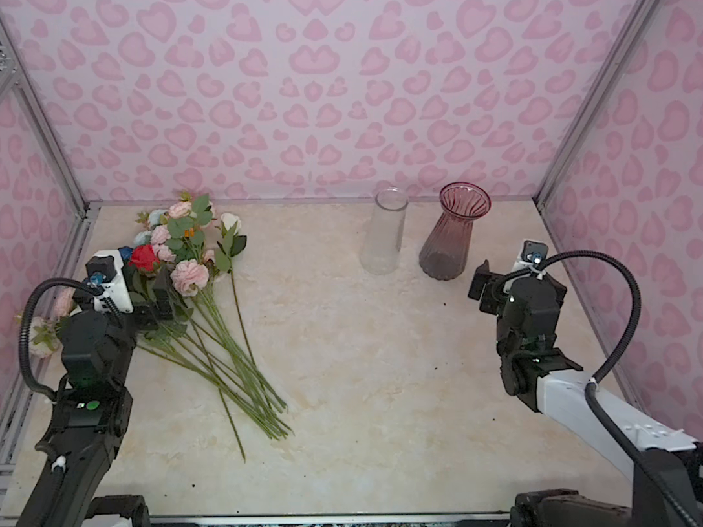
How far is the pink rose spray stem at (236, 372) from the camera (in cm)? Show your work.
Endpoints: (184, 310), (289, 434)
True size ≈ 32.6 cm
Apparent size = √((289 - 184)² + (434 - 310)²) = 162 px
Focal length ≈ 480 px
Depth = focal length · true size / apparent size = 480 · 32.6 / 162 = 96.6 cm
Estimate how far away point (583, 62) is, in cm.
98.8
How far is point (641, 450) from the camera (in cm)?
46.2
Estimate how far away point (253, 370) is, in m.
0.933
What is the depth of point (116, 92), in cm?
103.7
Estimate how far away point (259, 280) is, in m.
1.083
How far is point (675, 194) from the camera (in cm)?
86.5
